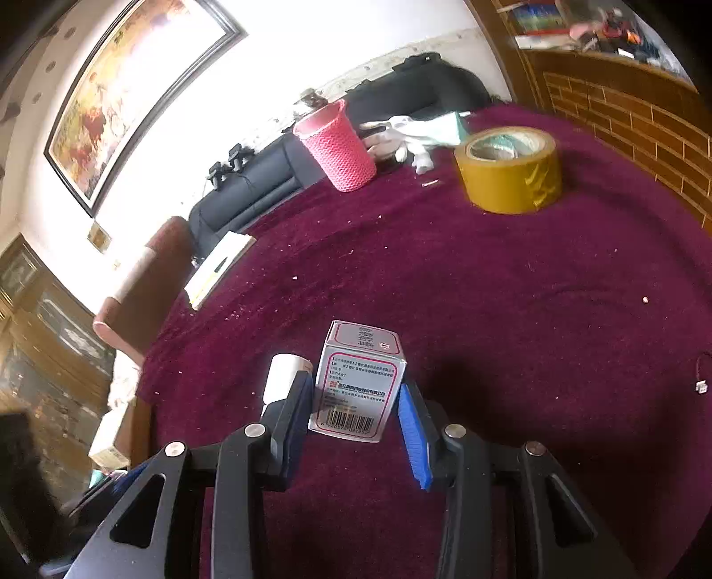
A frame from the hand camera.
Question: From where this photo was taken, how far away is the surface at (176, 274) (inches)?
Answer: Roughly 57.7 inches.

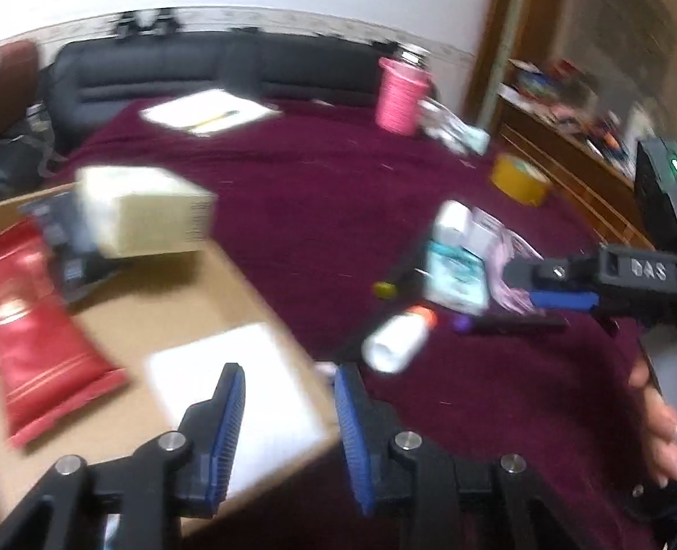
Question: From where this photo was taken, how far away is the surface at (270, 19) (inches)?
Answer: Roughly 53.4 inches.

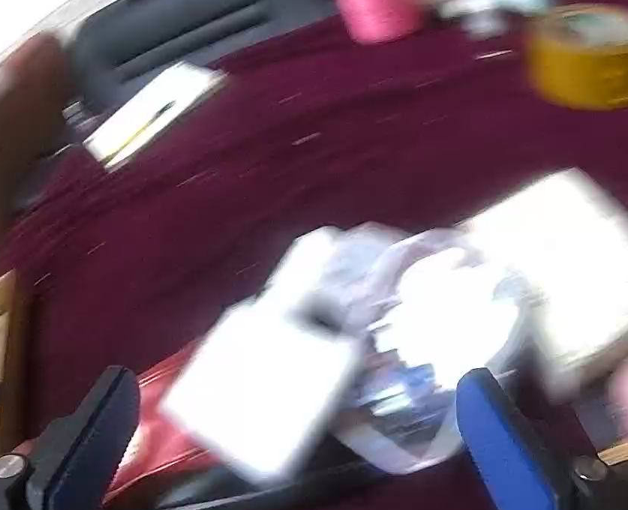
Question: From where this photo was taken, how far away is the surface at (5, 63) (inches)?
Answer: Roughly 54.1 inches.

